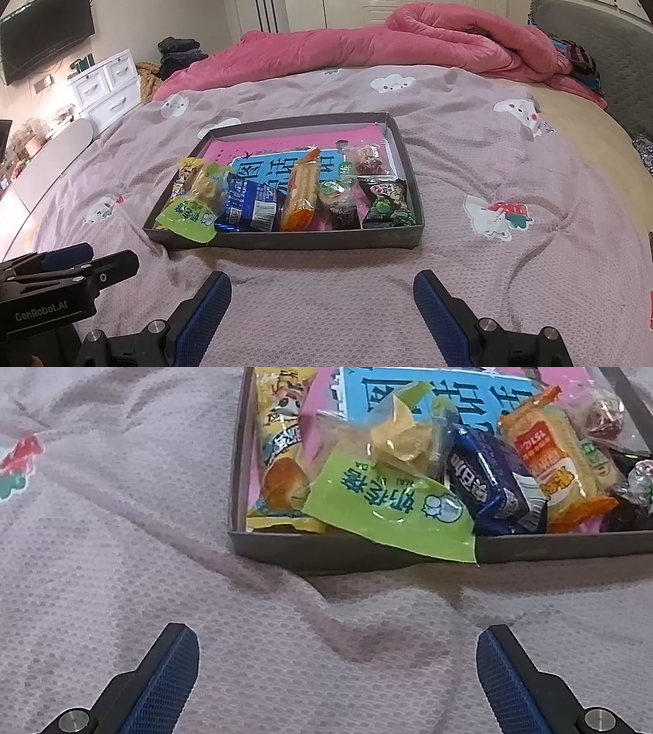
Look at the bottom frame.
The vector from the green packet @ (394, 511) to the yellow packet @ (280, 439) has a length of 7.1 centimeters.
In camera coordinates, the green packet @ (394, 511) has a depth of 20.1 centimeters.
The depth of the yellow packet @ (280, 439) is 22.5 centimeters.
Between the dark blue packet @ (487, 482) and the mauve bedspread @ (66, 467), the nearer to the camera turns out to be the dark blue packet.
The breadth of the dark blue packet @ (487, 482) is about 6.6 centimeters.
